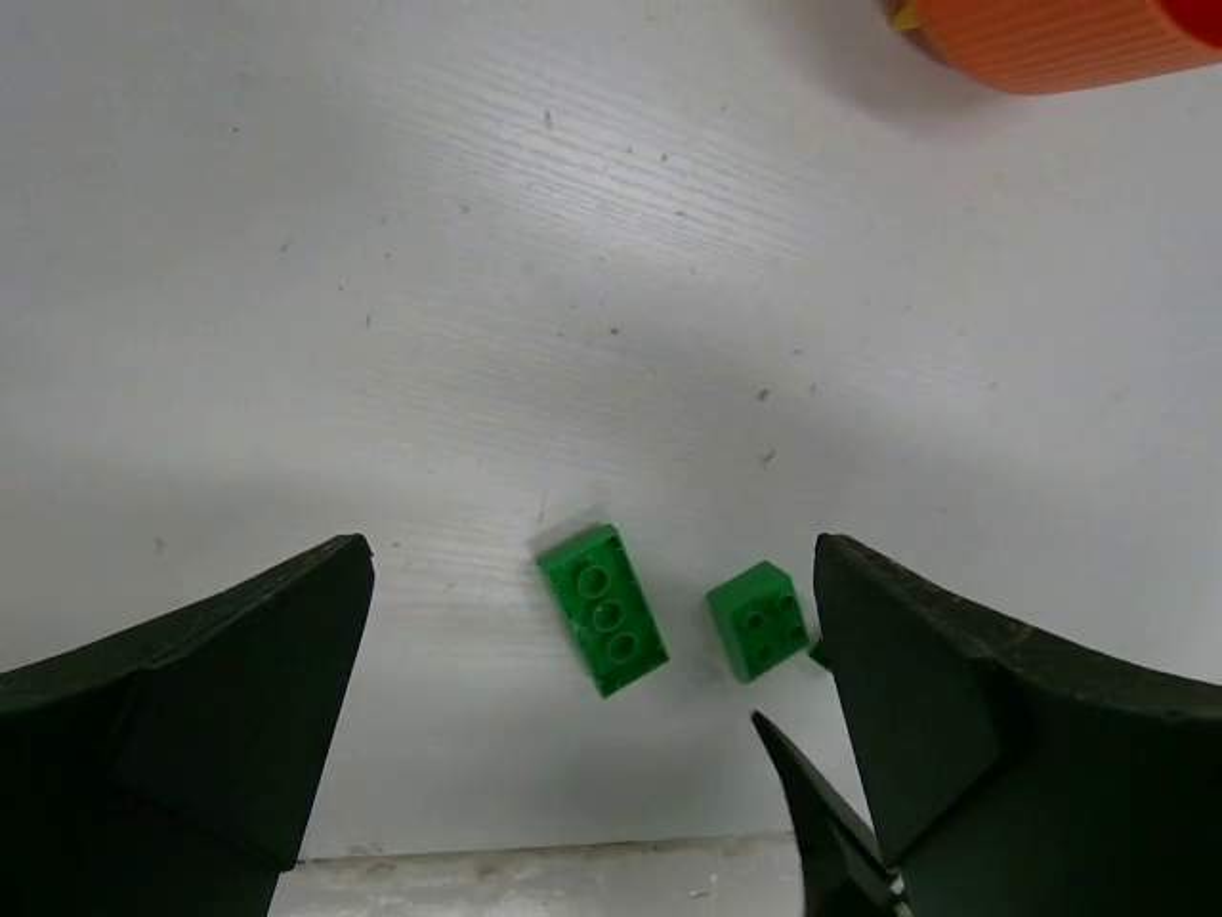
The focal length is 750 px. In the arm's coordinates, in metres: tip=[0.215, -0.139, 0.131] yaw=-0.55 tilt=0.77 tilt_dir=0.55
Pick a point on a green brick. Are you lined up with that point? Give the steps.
Green brick: pixel (587, 572)
Spot straight below the gripper: (457, 447)
Offset right in the image ≈ 0.043 m
Offset up in the image ≈ -0.050 m
Image right, in the arm's axes = (cos(yaw), sin(yaw)) = (cos(-0.55), sin(-0.55)) = (0.853, -0.523)
Image up, in the arm's axes = (-sin(yaw), cos(yaw)) = (0.523, 0.853)
Move = offset right × image right + offset up × image up = 0.043 × (0.853, -0.523) + (-0.050) × (0.523, 0.853) = (0.011, -0.065) m
New position = tip + move = (0.215, -0.139) + (0.011, -0.065) = (0.226, -0.204) m
Length of the move = √(0.011² + (-0.065)²) = 0.066 m
Lined up (within 0.02 m)? 0.066 ≥ 0.02, so no
